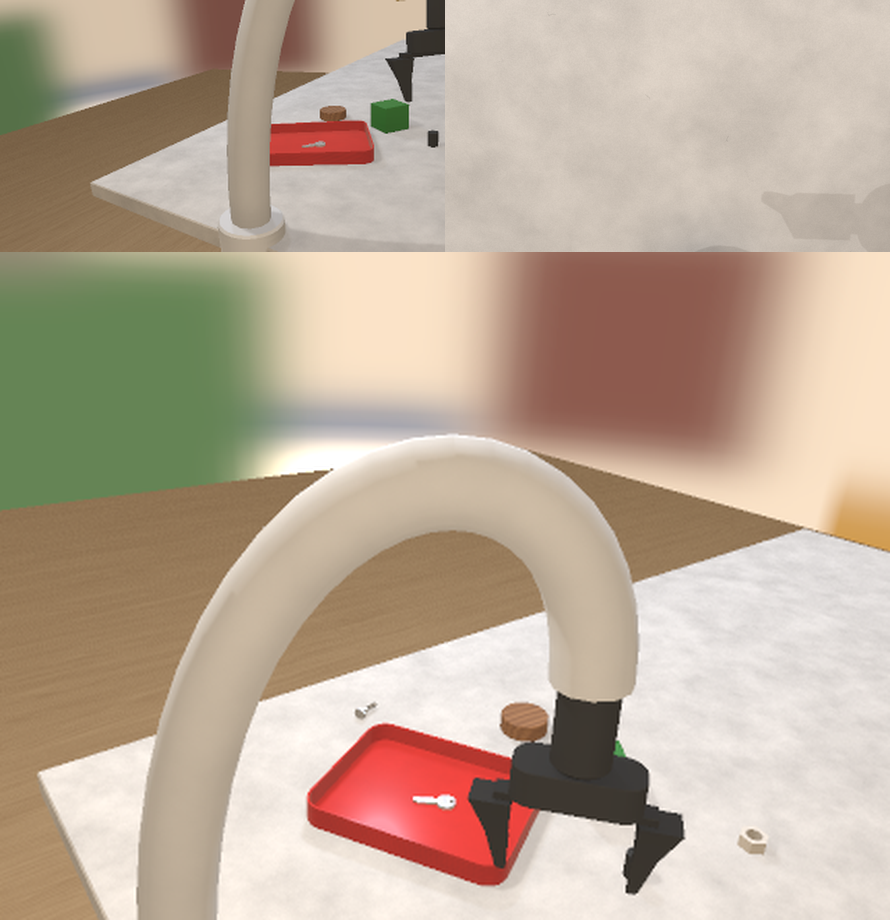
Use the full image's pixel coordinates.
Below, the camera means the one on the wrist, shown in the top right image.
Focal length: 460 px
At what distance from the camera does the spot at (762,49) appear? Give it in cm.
About 26.3 cm
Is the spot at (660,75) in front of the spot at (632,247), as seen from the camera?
Yes
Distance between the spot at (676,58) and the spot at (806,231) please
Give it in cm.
About 14.8 cm
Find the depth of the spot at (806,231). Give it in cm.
About 30.6 cm
